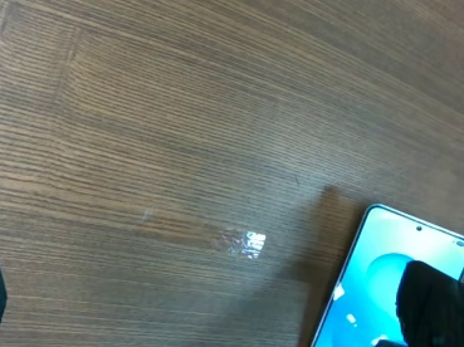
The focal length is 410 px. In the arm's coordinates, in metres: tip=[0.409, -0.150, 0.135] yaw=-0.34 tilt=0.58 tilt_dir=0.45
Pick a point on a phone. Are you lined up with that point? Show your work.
Phone: pixel (396, 240)
Where the gripper would land: (96, 181)
Gap right in the image ≈ 0.217 m
Gap up in the image ≈ -0.056 m
Image right, in the arm's axes = (cos(yaw), sin(yaw)) = (cos(-0.34), sin(-0.34)) = (0.943, -0.333)
Image up, in the arm's axes = (-sin(yaw), cos(yaw)) = (0.333, 0.943)
Move = gap right × image right + gap up × image up = 0.217 × (0.943, -0.333) + (-0.056) × (0.333, 0.943) = (0.186, -0.125) m
Target = tip + move = (0.409, -0.150) + (0.186, -0.125) = (0.595, -0.275) m
Length of the move = √(0.186² + (-0.125)²) = 0.224 m
Lined up (within 0.02 m)? 0.224 ≥ 0.02, so no
